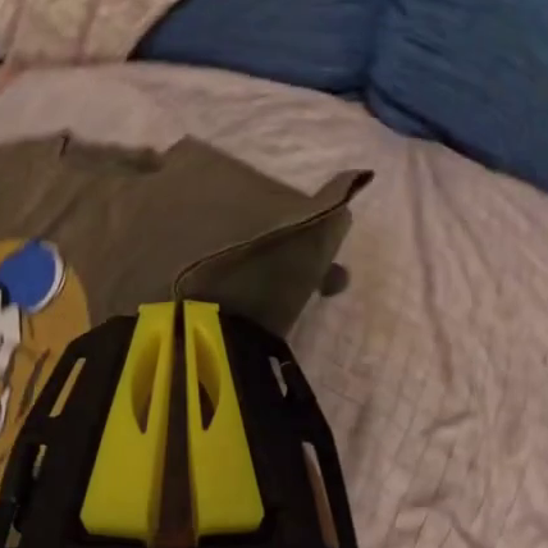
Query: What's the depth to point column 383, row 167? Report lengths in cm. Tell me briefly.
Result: Looks like 35.4 cm.
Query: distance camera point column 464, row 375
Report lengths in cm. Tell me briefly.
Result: Around 23.2 cm.
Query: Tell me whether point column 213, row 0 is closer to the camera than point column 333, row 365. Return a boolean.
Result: False
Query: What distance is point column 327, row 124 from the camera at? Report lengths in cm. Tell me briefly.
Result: Roughly 38.8 cm from the viewpoint.
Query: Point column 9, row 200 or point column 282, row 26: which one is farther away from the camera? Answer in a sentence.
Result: My answer is point column 282, row 26.
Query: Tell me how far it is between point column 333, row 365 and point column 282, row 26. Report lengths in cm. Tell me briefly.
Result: ~37.5 cm
